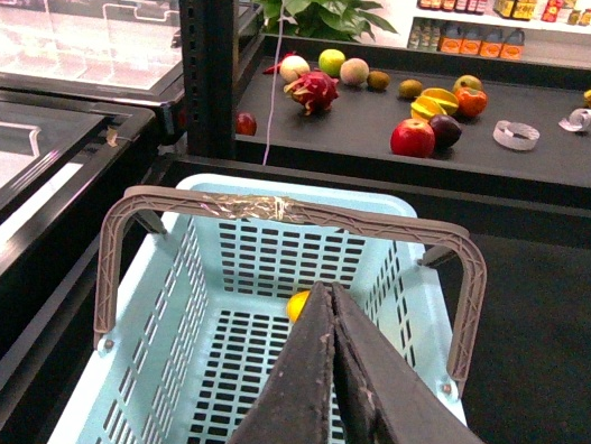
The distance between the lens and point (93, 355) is 0.36 m.
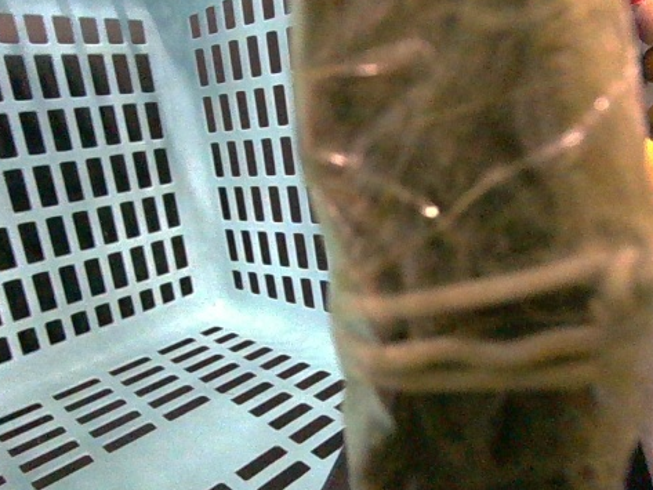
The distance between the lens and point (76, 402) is 0.28 m.
